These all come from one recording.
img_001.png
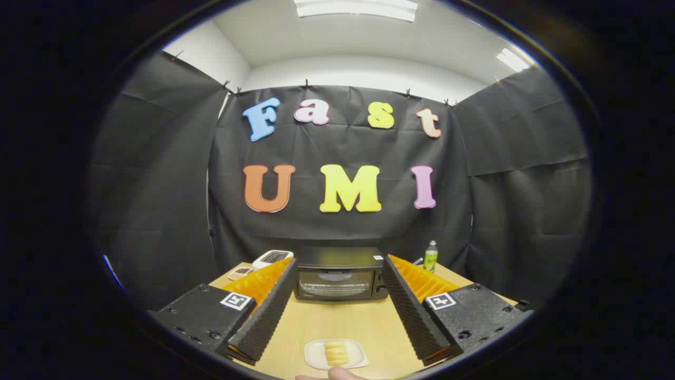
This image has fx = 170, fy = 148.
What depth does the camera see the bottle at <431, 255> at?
Approximately 0.646 m.
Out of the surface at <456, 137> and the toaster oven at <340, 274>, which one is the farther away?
The surface at <456, 137>.
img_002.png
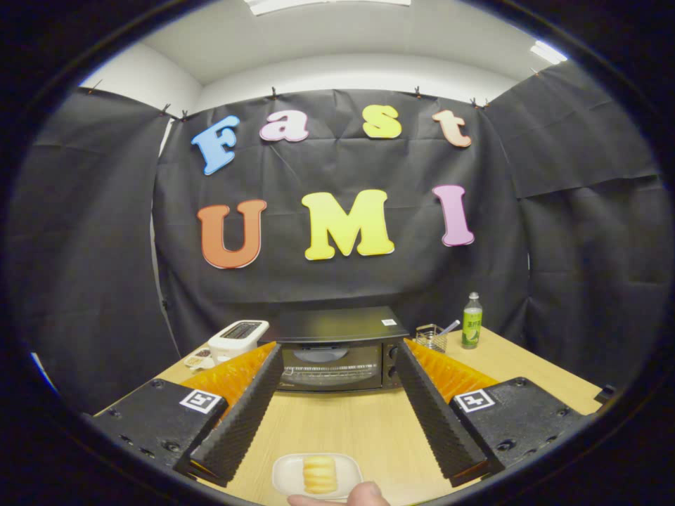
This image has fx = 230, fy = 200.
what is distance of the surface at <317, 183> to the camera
Approximately 0.908 m.
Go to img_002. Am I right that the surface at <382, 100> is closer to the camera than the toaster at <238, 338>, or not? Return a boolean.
False
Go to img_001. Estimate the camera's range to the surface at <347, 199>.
Approximately 0.963 m.
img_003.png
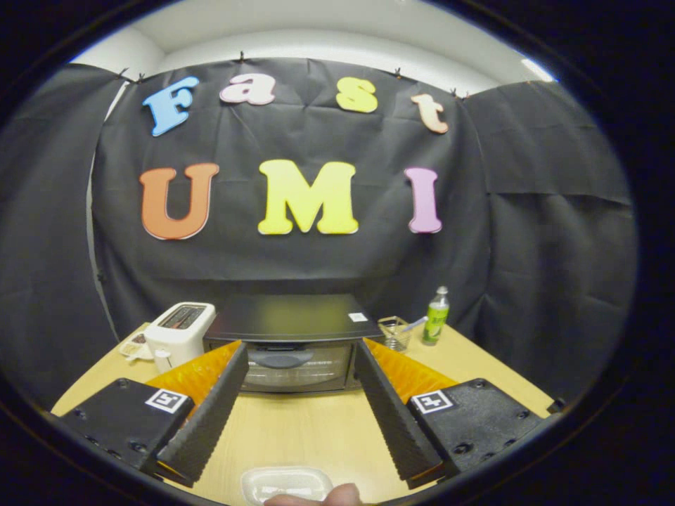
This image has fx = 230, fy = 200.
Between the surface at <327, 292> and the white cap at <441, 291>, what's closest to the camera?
The white cap at <441, 291>.
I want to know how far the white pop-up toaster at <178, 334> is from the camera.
Approximately 0.334 m.
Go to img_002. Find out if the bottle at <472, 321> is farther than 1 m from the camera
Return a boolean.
False
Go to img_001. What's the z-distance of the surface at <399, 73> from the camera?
Approximately 1.189 m.
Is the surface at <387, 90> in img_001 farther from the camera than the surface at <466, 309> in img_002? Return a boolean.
True
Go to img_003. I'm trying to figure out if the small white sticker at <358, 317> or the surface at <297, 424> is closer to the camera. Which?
The surface at <297, 424>.
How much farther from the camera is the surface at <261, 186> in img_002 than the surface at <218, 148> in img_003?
0.230 m.
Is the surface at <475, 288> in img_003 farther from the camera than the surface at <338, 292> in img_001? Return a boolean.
True
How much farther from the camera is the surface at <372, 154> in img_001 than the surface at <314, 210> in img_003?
0.246 m.
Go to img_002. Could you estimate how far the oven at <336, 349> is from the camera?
Approximately 0.410 m.
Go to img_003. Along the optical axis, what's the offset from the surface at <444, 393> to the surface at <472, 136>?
Approximately 0.851 m.
